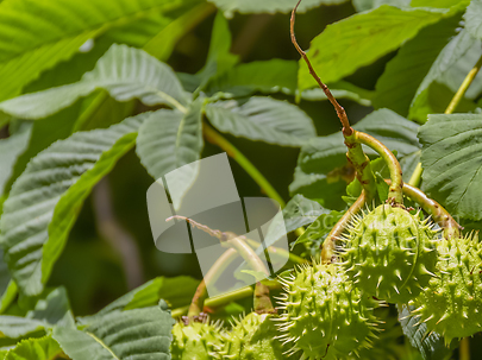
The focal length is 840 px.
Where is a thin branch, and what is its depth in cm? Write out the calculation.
Pixel: (314, 74)
Edges: (292, 11), (348, 136)
Apparent span = √((348 − 292)² + (136 − 11)²) = 137 px
True span ≈ 6.2 cm
Distance = focal length × true span ÷ apparent span = 840 × 6.2 ÷ 137 = 38.0 cm
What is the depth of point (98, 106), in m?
0.619
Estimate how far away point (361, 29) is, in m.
0.482
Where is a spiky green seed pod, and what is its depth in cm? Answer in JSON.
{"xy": [467, 289], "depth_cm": 38.0}
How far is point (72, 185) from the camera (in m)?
0.503
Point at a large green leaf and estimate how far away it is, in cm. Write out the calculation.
Pixel: (57, 199)
Edges: (10, 267), (141, 115)
Apparent span = √((141 − 10)² + (267 − 115)²) = 201 px
True span ≈ 12.2 cm
Distance = focal length × true span ÷ apparent span = 840 × 12.2 ÷ 201 = 51.0 cm
